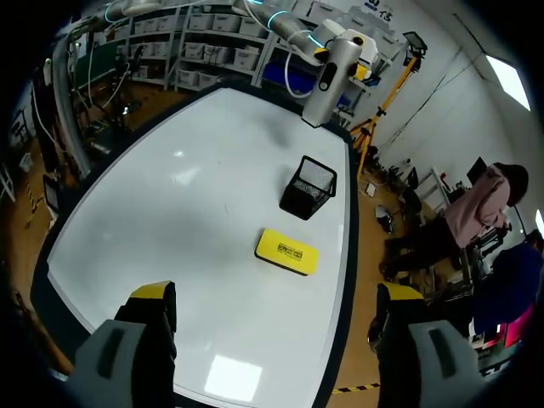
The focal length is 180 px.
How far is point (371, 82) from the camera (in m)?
1.322
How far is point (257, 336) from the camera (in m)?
0.227
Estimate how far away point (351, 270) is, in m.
0.352
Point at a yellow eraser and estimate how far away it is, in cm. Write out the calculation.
Pixel: (278, 250)
Endpoints: (282, 267), (294, 240)
Apparent size = sqrt((294 - 282)^2 + (267 - 240)^2) = 30 px
Real size: about 5.2 cm
Distance from the camera = focal length * real size / apparent size = 180 * 5.2 / 30 = 31.2 cm
